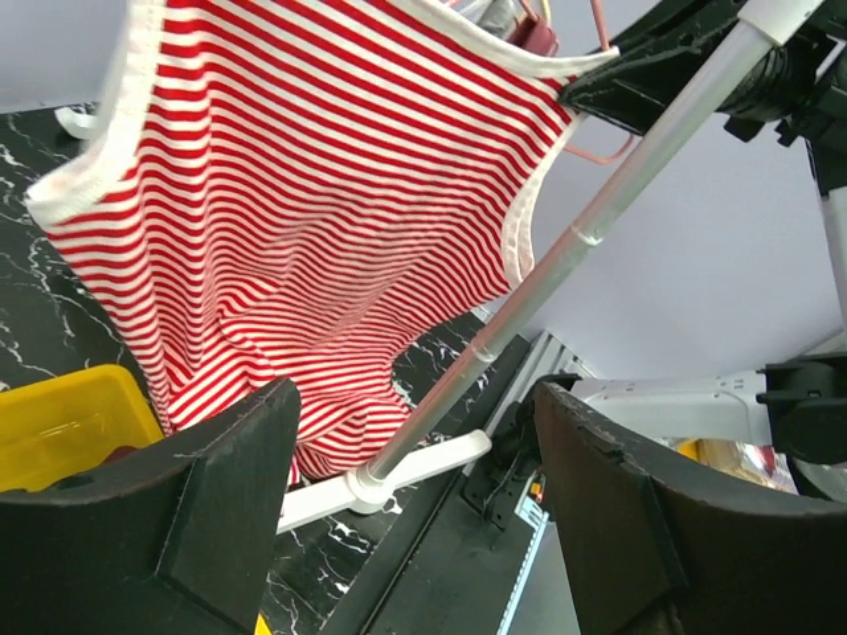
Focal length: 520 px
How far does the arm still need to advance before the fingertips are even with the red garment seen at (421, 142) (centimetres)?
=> Something like 21.2 centimetres.
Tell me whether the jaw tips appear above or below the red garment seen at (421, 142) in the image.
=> The jaw tips appear below the red garment seen at (421, 142) in the image.
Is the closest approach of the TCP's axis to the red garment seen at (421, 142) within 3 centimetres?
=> no
